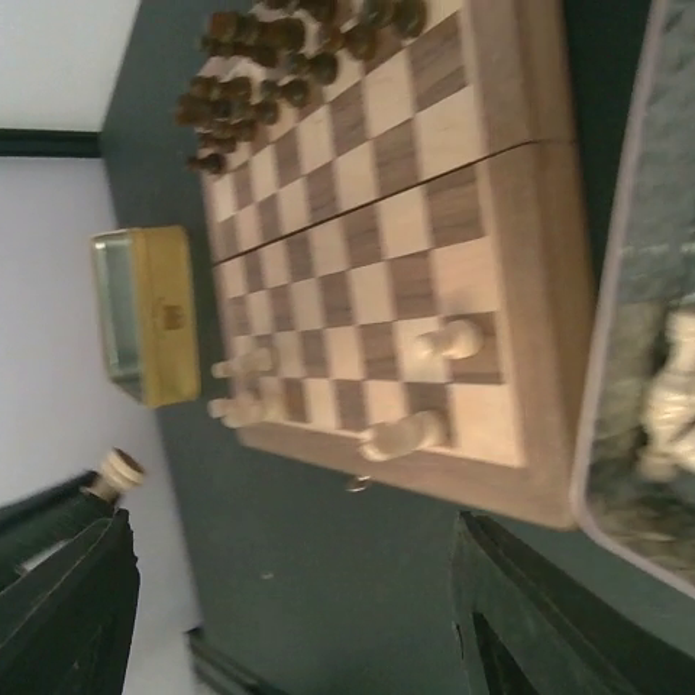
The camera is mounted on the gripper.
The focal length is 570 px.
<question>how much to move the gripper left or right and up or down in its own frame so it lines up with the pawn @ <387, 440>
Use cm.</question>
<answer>Right by 4.2 cm, down by 7.1 cm</answer>
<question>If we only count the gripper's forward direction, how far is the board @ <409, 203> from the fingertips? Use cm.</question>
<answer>Approx. 18.6 cm</answer>
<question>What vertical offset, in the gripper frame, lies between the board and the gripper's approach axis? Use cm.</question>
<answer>Up by 2.0 cm</answer>
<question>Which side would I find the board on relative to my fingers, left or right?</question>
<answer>Right</answer>
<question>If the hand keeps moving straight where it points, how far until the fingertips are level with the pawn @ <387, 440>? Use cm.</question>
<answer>Approx. 13.2 cm</answer>
